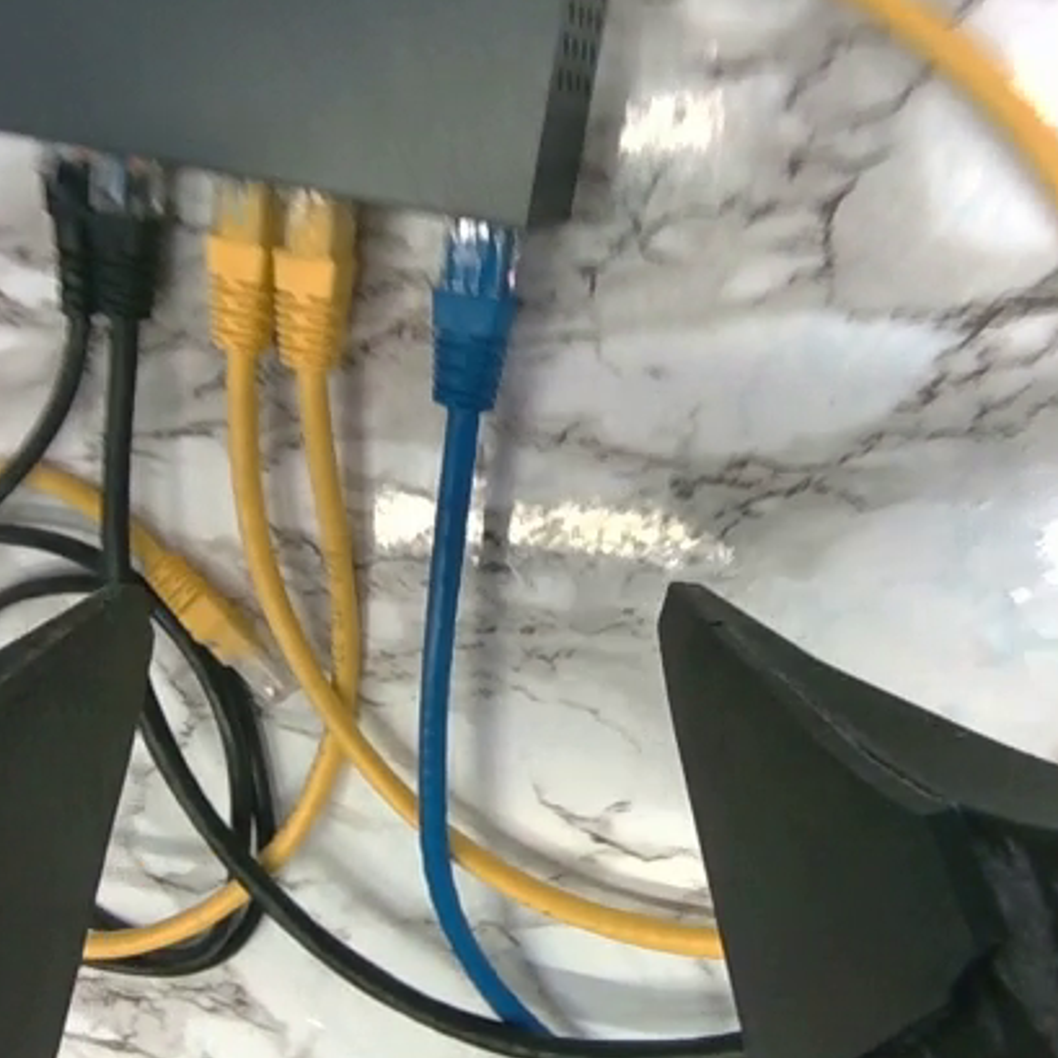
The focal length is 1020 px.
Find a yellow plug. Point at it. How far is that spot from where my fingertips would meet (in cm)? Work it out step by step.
Where the fingertips would meet: pixel (399, 613), depth ≈ 14.9 cm
Yellow plug: pixel (316, 265), depth ≈ 18.6 cm
Forward = object depth − fingertip depth = 18.6 − 14.9 = 3.7 cm
Right of the fingertips ≈ -1.7 cm
Down from the fingertips ≈ -5.9 cm
Straight-line distance = √(forward² + right² + down²) = √(3.7² + (-1.7)² + (-5.9)²) = 7.2 cm
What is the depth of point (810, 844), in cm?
9.2
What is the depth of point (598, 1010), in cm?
23.0
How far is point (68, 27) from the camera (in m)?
0.182
